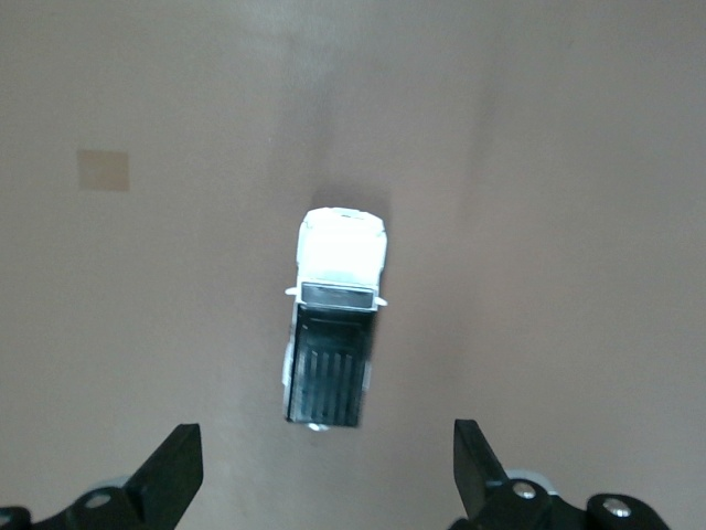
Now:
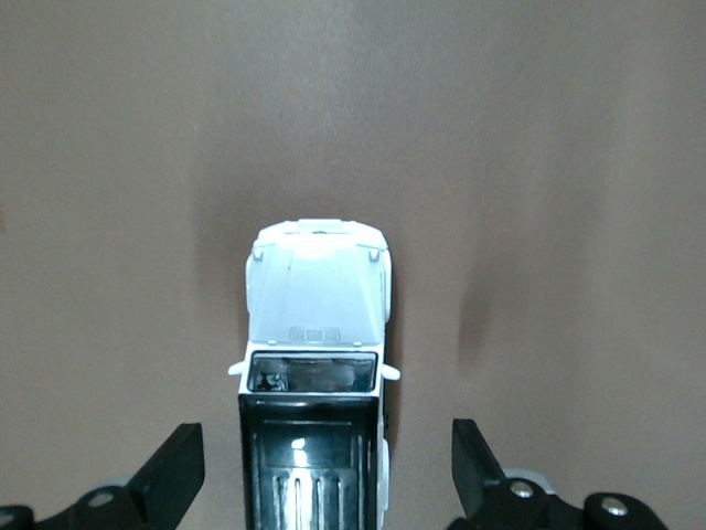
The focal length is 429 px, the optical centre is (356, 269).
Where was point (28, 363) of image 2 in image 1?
[135, 282]
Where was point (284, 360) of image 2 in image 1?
[320, 288]
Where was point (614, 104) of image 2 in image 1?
[519, 163]
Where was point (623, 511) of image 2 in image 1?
on the gripper
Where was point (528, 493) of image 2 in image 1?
on the gripper
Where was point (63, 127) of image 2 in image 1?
[185, 131]
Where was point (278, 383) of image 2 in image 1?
[317, 300]
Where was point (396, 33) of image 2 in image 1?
[401, 105]
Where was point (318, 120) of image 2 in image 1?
[348, 149]
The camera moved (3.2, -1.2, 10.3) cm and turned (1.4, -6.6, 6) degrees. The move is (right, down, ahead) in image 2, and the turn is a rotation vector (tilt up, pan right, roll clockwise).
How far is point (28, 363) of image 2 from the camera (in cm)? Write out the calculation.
Same point in image 1: (135, 282)
Lens distortion: small
Without the rotation = (135, 282) rotated by (-1.4, 6.6, -6) degrees = (197, 311)
Disparity in x = 197 - 28 = 169 px
Pixels from centre = 197 - 356 = -159 px
Depth = (focal length × move right - pixels from centre × move ahead) / disparity = (429 × 3.2 - (-159) × 10.3) / 169 = (1372.8 - (-1637.7)) / 169 = 3010.5 / 169 = 17.8 cm
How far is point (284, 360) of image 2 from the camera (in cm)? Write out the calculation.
Same point in image 1: (320, 288)
Lens distortion: small
Without the rotation = (320, 288) rotated by (-1.4, 6.6, -6) degrees = (372, 300)
Disparity in x = 372 - 284 = 88 px
Pixels from centre = 372 - 356 = 16 px
Depth = (focal length × move right - pixels from centre × move ahead) / disparity = (429 × 3.2 - 16 × 10.3) / 88 = (1372.8 - 164.8) / 88 = 1208 / 88 = 13.7 cm
